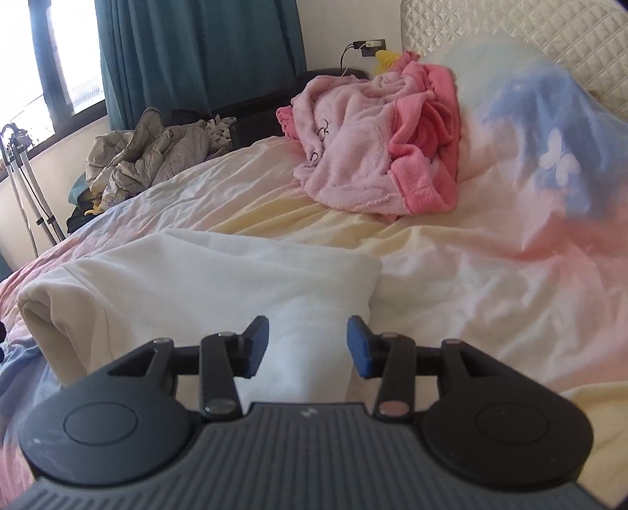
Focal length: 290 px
Input: what depth is pixel (229, 103) at
Output: The depth is 152.4 cm.
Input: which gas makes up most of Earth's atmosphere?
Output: nitrogen
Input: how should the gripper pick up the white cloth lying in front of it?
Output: pinch a raised fold and lift slowly
Input: How far does the camera sit from the bedspread near (491, 275)?
Output: The camera is 24.9 cm from the bedspread near (491, 275).
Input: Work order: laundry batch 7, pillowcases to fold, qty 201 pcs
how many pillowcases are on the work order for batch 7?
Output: 201 pcs
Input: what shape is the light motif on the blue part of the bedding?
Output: a butterfly
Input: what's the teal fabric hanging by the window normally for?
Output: blocking light and giving privacy
Input: Could you estimate how far the crumpled pink fleece garment near (377, 157) is from the camera?
Output: 38.3 cm.
